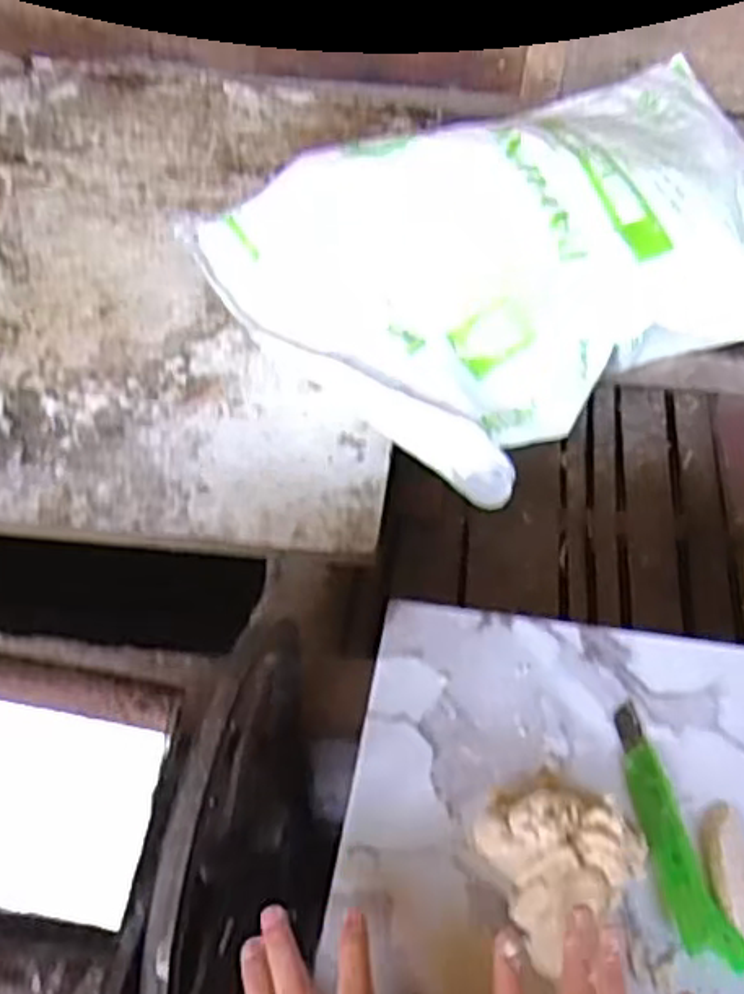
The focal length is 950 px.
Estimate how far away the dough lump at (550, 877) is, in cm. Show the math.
Endpoints: (477, 814), (560, 977)
Actual size ≈ 11.0 cm
Size in pixels = √((560 - 477)² + (977 - 814)²) = 183 px
Depth = focal length × actual size / size in pixels = 950 × 11.0 / 183 = 57.1 cm
